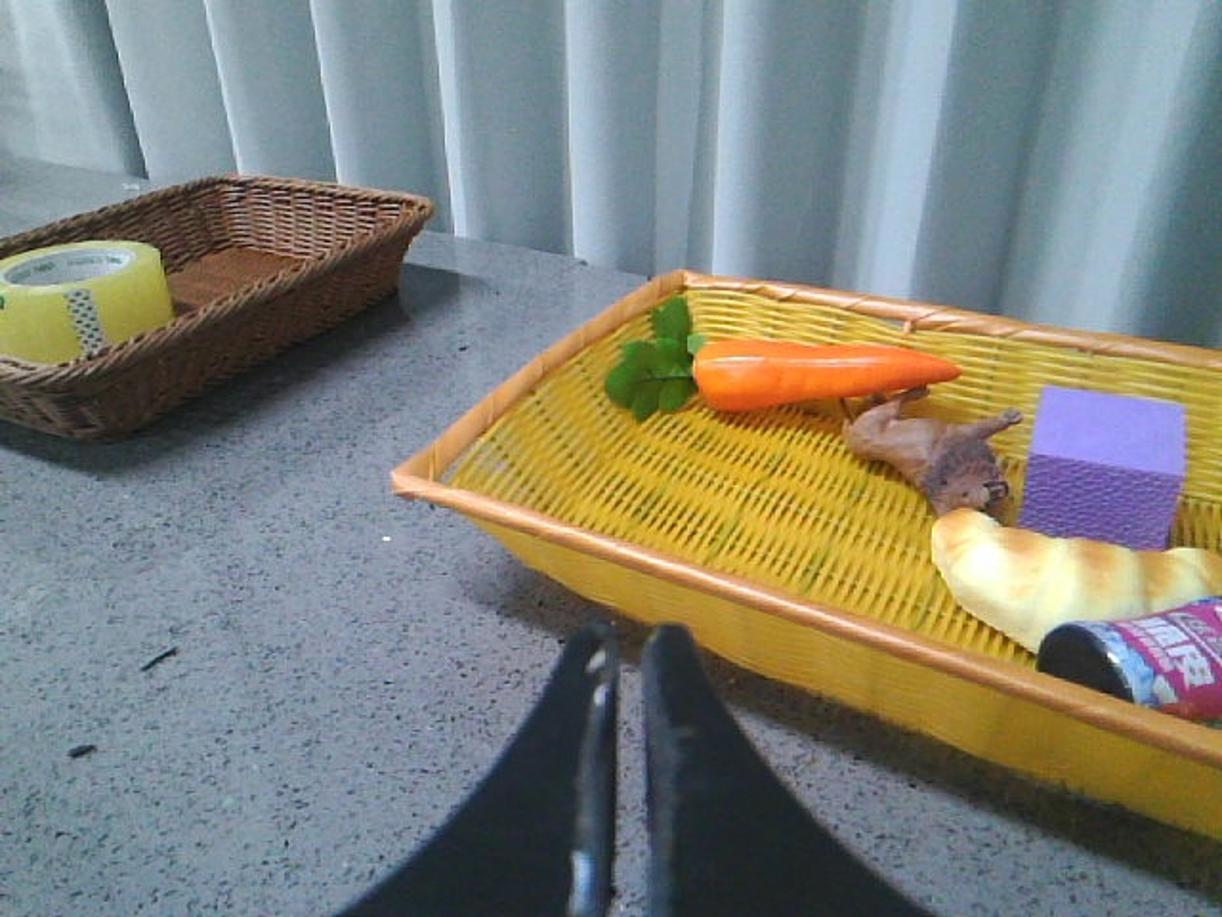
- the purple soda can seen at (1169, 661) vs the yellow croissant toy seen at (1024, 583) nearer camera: the purple soda can
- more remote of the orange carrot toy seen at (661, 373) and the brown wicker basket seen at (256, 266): the brown wicker basket
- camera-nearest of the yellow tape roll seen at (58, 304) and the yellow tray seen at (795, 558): the yellow tray
